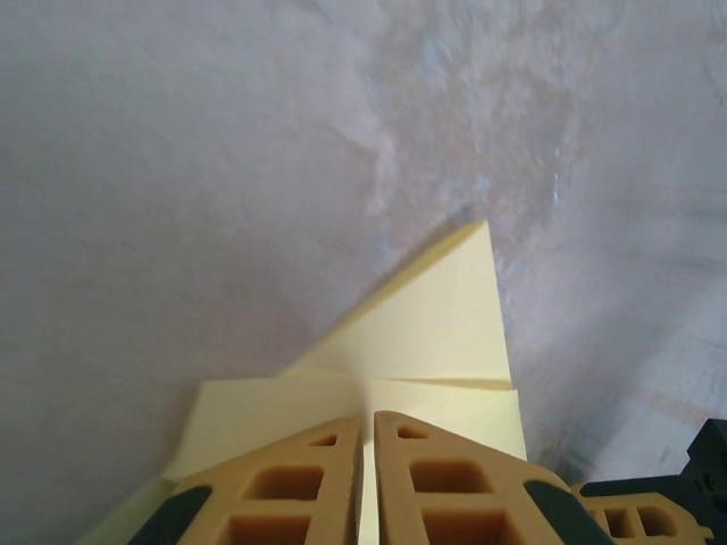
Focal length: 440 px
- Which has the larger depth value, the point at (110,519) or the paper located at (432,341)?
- The paper located at (432,341).
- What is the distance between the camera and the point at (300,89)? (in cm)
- ~6.8 centimetres.
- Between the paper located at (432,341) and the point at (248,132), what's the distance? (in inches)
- ~2.5 inches.
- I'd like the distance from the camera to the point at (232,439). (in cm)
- ~7.4 centimetres.
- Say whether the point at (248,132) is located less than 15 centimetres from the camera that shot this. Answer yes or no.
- Yes.
